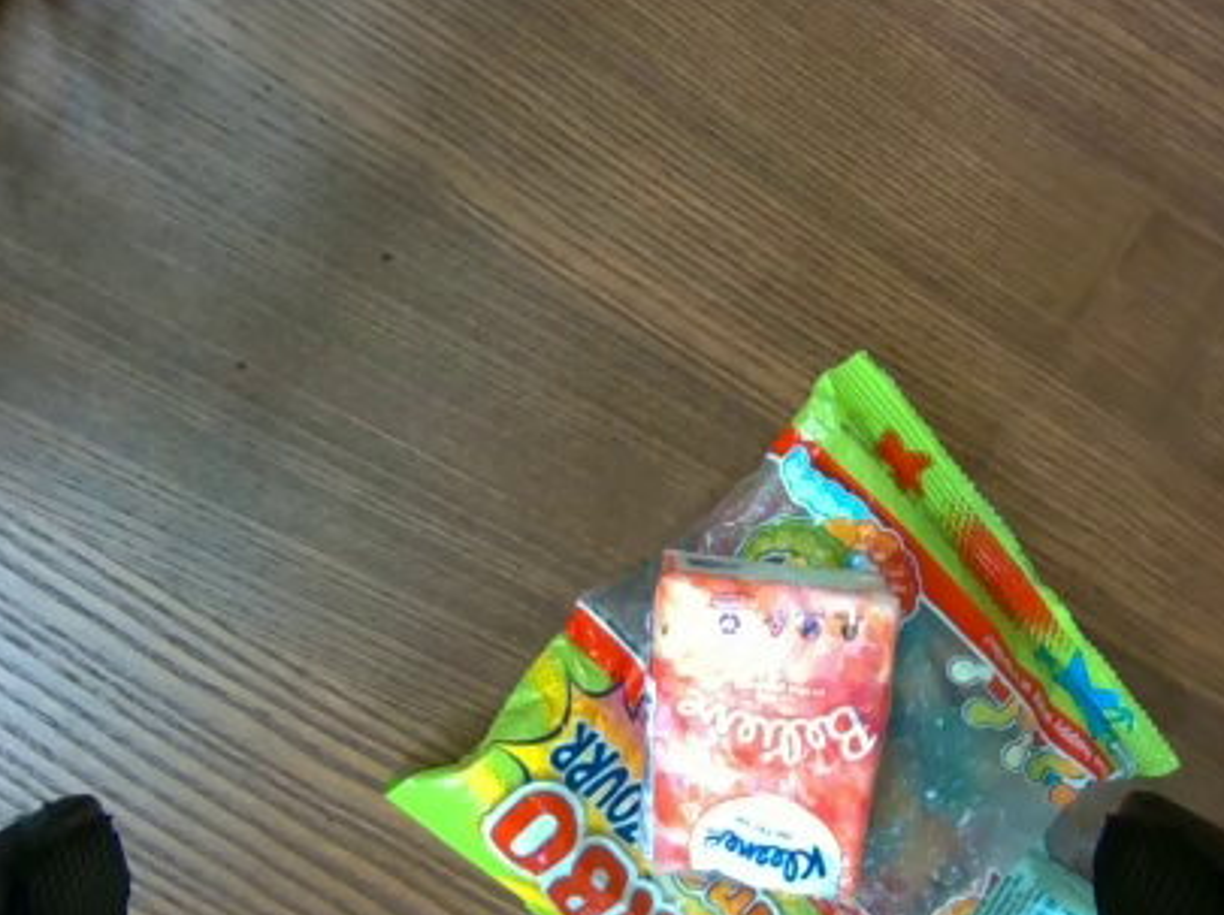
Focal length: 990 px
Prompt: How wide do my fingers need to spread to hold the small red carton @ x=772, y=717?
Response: 5.1 centimetres, roughly.

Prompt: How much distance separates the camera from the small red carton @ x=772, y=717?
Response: It's 21.4 centimetres away.

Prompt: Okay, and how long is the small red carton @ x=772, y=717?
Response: around 7.3 centimetres

